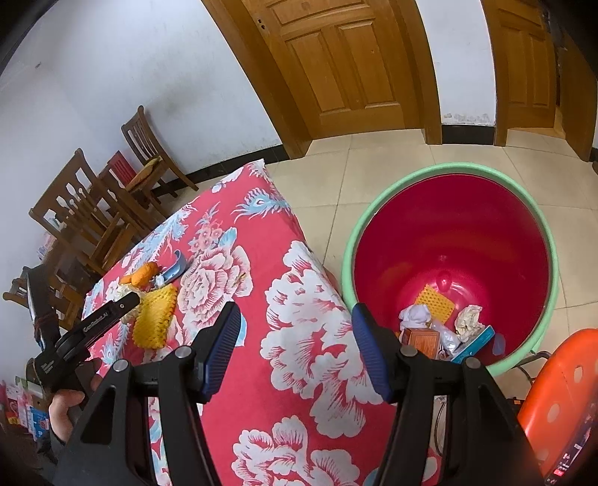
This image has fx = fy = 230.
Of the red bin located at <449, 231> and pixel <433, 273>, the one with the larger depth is pixel <433, 273>.
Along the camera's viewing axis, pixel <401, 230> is 29.8 cm out.
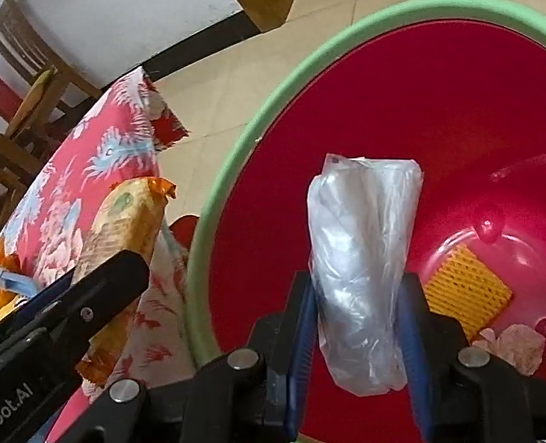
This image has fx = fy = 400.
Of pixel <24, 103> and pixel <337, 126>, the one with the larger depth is pixel <24, 103>.
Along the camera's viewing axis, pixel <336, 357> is 11.3 cm out.
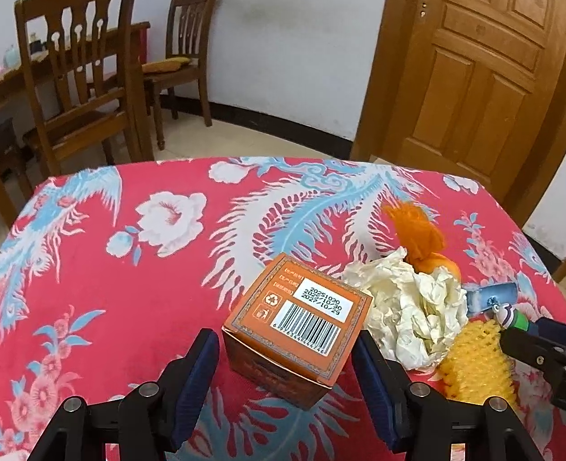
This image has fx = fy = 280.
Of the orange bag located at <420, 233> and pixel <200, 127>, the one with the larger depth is pixel <200, 127>.
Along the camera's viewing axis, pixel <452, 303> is 11.0 cm out.
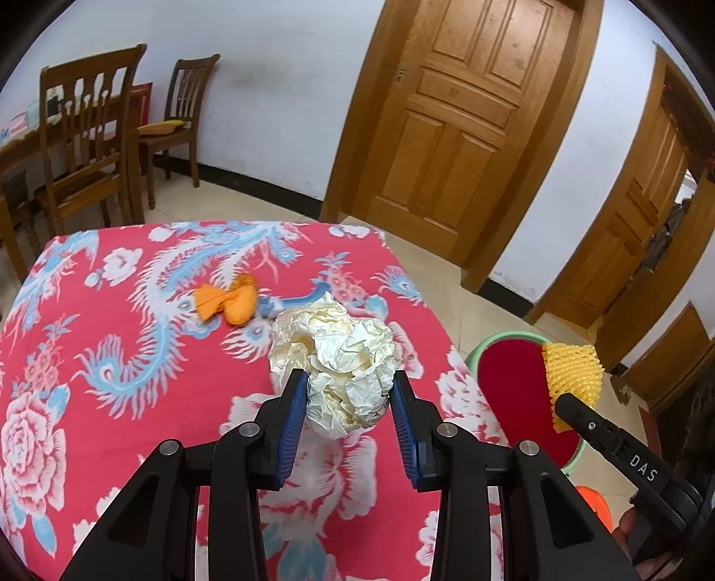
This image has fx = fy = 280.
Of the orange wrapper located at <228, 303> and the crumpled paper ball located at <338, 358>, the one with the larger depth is the orange wrapper.
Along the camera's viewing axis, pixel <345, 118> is 113.7 cm out.
